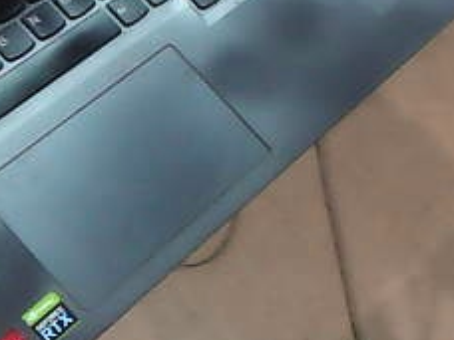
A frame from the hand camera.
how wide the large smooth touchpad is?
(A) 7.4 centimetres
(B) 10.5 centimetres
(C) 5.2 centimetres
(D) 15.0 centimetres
(A) 7.4 centimetres
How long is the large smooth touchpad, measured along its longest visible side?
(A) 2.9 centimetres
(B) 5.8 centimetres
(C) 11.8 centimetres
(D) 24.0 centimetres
(C) 11.8 centimetres
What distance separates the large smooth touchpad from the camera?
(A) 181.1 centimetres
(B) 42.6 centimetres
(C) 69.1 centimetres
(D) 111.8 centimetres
(B) 42.6 centimetres
